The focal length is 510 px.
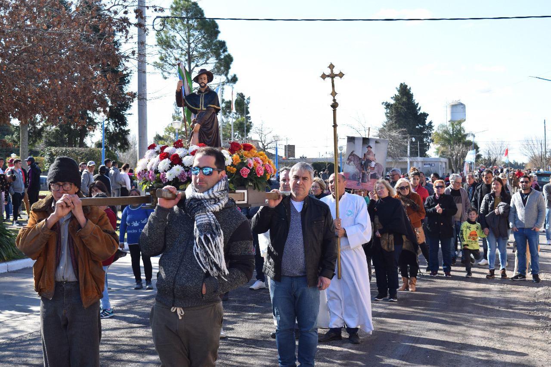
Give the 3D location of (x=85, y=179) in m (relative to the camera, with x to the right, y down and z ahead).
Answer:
(-5.36, -0.11, 14.41)

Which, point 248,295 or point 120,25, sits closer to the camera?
point 248,295

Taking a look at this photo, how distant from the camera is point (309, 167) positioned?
4.98 metres

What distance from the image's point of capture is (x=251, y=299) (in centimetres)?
835

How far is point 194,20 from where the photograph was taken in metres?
35.6

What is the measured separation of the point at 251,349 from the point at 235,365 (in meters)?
0.54

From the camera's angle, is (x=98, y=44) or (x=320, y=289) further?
(x=98, y=44)

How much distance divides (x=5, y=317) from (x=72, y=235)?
4.19 meters

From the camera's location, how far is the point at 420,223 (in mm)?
9883

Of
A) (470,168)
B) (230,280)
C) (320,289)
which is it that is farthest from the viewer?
(470,168)

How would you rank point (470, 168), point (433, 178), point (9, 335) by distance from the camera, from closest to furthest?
point (9, 335) < point (433, 178) < point (470, 168)

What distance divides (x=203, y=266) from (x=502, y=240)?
8.95 m

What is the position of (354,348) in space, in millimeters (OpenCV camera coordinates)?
(918, 1905, 5906)

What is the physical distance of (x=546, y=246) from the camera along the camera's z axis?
48.1ft

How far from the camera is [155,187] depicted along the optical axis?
4.99 m

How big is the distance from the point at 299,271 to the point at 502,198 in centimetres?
792

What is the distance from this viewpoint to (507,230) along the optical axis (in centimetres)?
1041

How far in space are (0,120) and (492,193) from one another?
33.8ft

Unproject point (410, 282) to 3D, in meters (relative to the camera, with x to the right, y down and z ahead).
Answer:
(2.44, 1.79, 9.24)

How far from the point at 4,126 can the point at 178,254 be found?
1649 inches

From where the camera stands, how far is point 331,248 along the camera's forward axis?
4793mm

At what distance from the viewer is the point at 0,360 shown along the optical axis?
17.2ft

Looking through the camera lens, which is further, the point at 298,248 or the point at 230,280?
the point at 298,248
